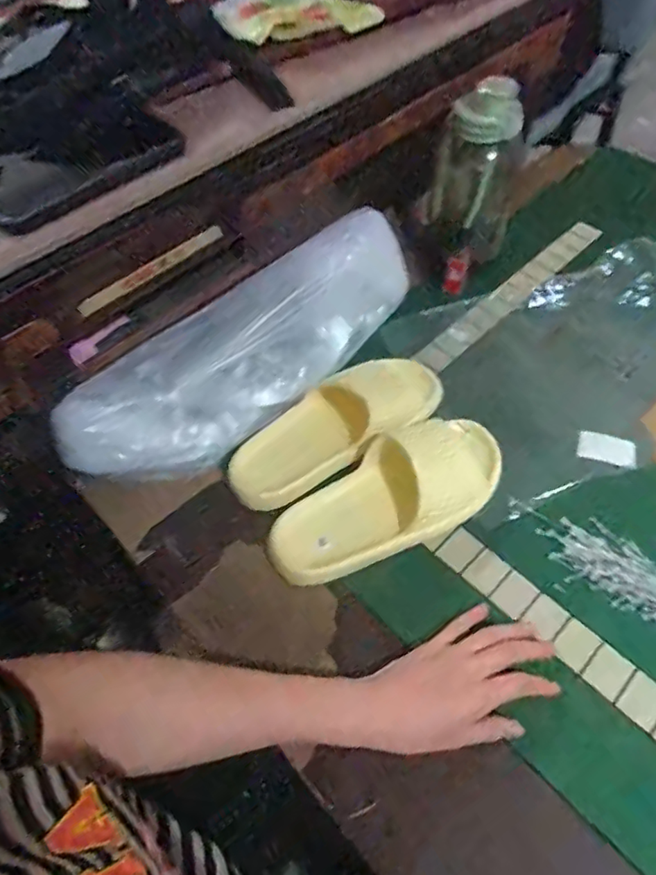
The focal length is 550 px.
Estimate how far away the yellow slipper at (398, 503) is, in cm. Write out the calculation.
Opposite edges: (267, 545), (500, 450)
Actual size across the view ≈ 23.6 cm
Apparent size = √((500 − 267)² + (545 − 450)²) = 252 px
Depth = focal length × actual size / apparent size = 550 × 23.6 / 252 = 51.5 cm
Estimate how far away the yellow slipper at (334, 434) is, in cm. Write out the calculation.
Opposite edges: (233, 493), (431, 370)
Actual size across the view ≈ 24.1 cm
Apparent size = √((431 − 233)² + (493 − 370)²) = 233 px
Depth = focal length × actual size / apparent size = 550 × 24.1 / 233 = 56.9 cm
